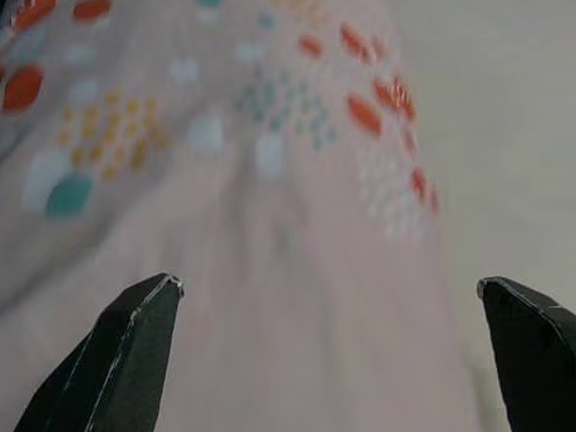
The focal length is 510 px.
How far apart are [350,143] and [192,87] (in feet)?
0.32

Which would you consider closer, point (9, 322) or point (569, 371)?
point (569, 371)

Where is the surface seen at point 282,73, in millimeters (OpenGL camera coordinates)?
(-3, 91, -327)

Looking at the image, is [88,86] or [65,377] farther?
[88,86]

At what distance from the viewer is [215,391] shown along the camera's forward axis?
0.21 meters

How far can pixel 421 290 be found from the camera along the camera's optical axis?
0.27 metres

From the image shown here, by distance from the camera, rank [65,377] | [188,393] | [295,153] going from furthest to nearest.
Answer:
[295,153] → [188,393] → [65,377]

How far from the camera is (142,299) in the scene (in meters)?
0.09

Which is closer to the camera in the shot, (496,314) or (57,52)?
(496,314)

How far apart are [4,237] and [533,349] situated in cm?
22.5

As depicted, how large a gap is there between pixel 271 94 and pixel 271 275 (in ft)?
0.41

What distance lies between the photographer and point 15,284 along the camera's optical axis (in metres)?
0.23

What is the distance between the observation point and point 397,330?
257mm

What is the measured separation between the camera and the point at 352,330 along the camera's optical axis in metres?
0.25

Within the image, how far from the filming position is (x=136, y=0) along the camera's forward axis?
35.1 centimetres

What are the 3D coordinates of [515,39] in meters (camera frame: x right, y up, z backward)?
(0.361, 0.281, -0.807)

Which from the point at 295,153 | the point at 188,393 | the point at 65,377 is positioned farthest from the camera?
the point at 295,153

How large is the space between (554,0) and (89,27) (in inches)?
34.47

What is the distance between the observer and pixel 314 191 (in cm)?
27.6

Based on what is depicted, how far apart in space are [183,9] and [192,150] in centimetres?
13.5

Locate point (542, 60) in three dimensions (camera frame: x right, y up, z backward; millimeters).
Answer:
(401, 245, -798)

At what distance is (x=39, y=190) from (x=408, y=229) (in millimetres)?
192

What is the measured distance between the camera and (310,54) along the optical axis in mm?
350
